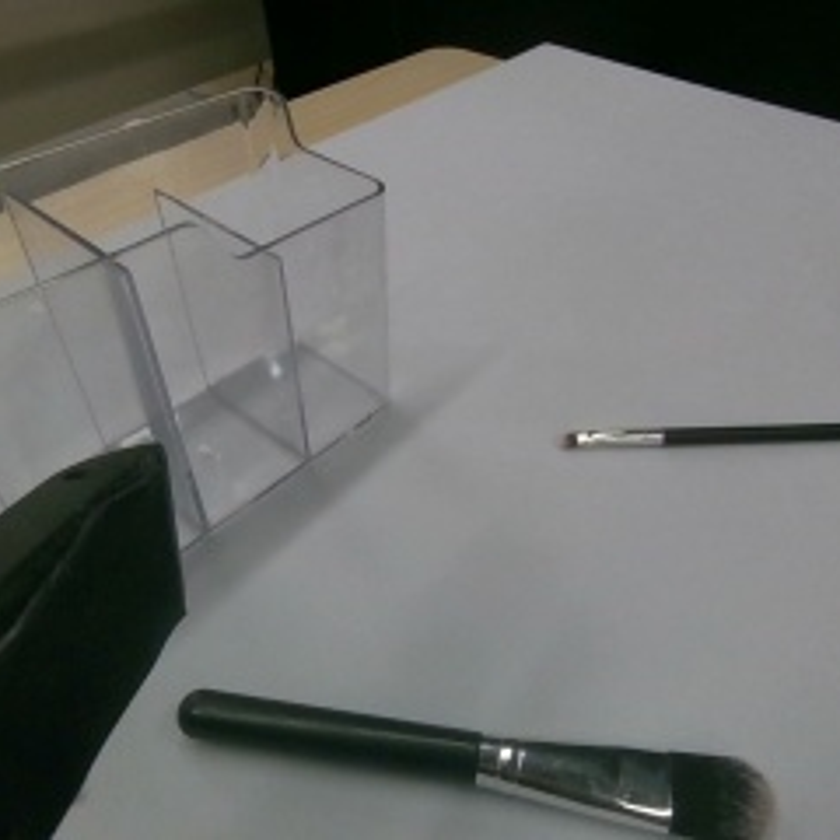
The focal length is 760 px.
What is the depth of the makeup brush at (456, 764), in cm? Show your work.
Actual size ≈ 14.2 cm
Endpoints: (184, 730), (771, 805)
Size in pixels = √((771 − 184)² + (805 − 730)²) = 592 px
Depth = focal length × actual size / size in pixels = 760 × 14.2 / 592 = 18.2 cm
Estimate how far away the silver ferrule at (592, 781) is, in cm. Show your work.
Actual size ≈ 4.4 cm
Endpoints: (481, 763), (671, 794)
Size in pixels = √((671 − 481)² + (794 − 763)²) = 193 px
Depth = focal length × actual size / size in pixels = 760 × 4.4 / 193 = 17.3 cm
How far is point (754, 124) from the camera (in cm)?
48.1
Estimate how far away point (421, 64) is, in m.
0.60
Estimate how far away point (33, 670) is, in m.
0.06
